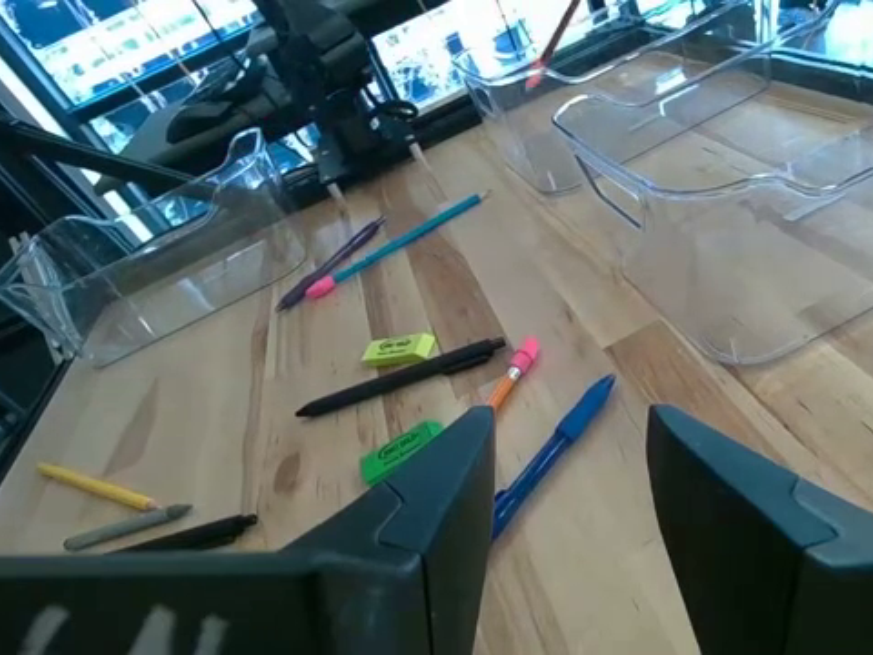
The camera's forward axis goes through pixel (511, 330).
If the gripper's fingertips are the origin and the axes are the camera's (x forward, y right, z up), what are the yellow eraser's coordinates in cm?
Answer: (28.4, -8.7, 0.5)
